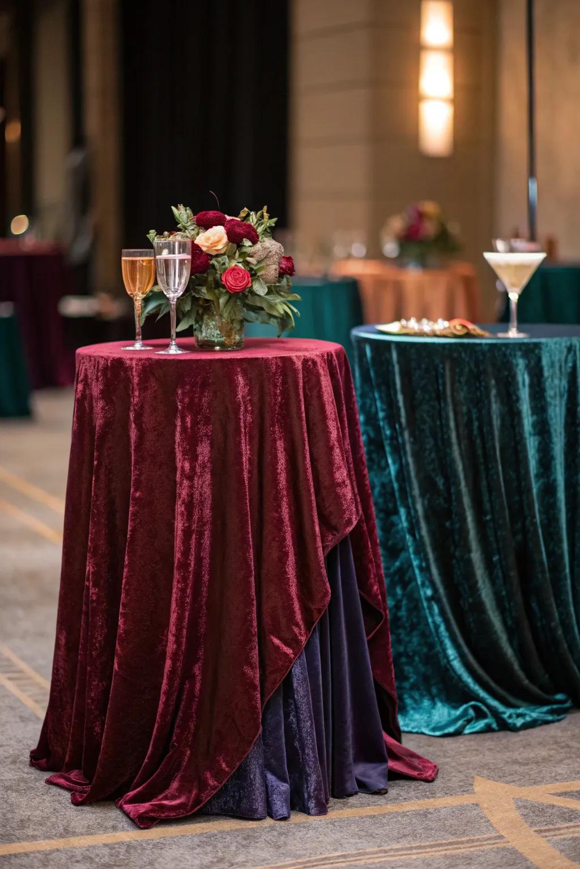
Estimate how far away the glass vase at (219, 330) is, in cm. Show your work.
Edge pixels: (193, 330), (244, 330)
Actual size ≈ 10.1 cm
Size in the image = 244 − 193 = 51 px
Focal length ≈ 1910 px
Distance from the camera = focal length × actual size ÷ size in the image = 1910 × 10.1 ÷ 51 = 378.3 cm
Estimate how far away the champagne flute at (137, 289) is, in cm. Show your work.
Edge pixels: (138, 249), (138, 350)
Actual size ≈ 20.2 cm
Size in the image = 350 − 249 = 101 px
Distance from the camera = focal length × actual size ÷ size in the image = 1910 × 20.2 ÷ 101 = 382.0 cm
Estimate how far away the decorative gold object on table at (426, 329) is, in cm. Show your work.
Edge pixels: (376, 328), (484, 330)
Actual size ≈ 26.0 cm
Size in the image = √((484 − 376)² + (330 − 328)²) = 108 px
Distance from the camera = focal length × actual size ÷ size in the image = 1910 × 26.0 ÷ 108 = 459.8 cm
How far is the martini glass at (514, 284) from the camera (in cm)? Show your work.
Edge pixels: (514, 252), (514, 338)
Actual size ≈ 21.3 cm
Size in the image = 338 − 252 = 86 px
Distance from the camera = focal length × actual size ÷ size in the image = 1910 × 21.3 ÷ 86 = 473.1 cm
